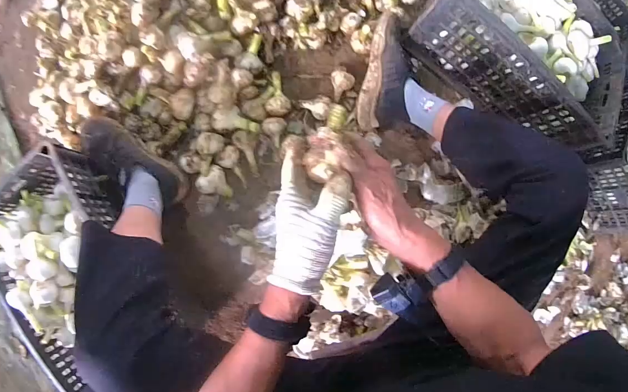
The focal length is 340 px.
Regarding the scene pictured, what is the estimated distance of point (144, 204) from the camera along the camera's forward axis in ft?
1.79

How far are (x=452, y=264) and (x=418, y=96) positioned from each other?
389 mm

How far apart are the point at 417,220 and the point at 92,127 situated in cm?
60.1

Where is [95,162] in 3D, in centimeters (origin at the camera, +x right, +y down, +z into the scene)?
(-44.4, -5.1, 58.9)

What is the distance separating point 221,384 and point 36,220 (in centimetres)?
46.0

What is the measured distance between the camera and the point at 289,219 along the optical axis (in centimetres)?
33.7

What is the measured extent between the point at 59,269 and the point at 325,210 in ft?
1.59

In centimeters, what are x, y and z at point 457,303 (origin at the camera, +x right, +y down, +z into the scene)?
(16.1, 12.7, 35.0)

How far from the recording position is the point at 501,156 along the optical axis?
0.48 meters

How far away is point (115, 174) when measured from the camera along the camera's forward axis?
591 millimetres

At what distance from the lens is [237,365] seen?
309 millimetres

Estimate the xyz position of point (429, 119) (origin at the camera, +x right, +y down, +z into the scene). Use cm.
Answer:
(21.8, -13.7, 60.0)

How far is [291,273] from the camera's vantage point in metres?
0.32

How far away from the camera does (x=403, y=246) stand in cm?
35.2

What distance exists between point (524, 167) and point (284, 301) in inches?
15.83

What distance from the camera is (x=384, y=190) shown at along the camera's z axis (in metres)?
0.35

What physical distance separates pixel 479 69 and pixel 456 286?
0.50 meters

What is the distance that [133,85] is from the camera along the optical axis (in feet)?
2.04
